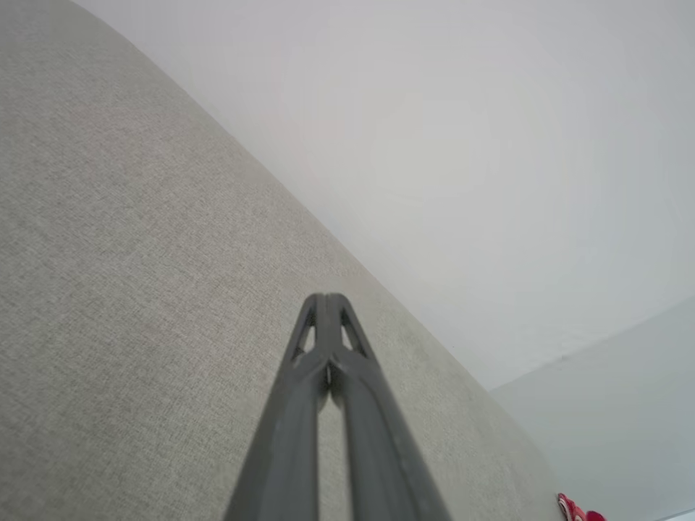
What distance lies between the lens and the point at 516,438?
53.8 centimetres

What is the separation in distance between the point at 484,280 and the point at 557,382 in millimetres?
376

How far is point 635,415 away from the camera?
926mm

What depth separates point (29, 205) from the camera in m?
0.178

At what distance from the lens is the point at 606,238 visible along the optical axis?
0.637 metres

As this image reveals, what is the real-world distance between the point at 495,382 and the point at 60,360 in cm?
89.6

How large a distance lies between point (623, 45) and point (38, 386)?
0.659 m

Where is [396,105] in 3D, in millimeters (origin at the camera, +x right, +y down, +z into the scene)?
(73, -232, 528)

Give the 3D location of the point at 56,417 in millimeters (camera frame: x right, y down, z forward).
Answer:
(-122, 66, 142)

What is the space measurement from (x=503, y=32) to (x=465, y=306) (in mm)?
483

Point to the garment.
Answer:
(573,508)

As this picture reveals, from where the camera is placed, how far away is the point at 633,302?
0.717m

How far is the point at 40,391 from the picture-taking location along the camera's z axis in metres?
0.142

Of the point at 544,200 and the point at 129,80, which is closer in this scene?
the point at 129,80

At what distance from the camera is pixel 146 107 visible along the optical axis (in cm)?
31.6

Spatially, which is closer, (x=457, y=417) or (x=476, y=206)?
(x=457, y=417)

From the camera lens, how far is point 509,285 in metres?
0.706

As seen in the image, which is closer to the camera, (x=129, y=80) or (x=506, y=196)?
(x=129, y=80)
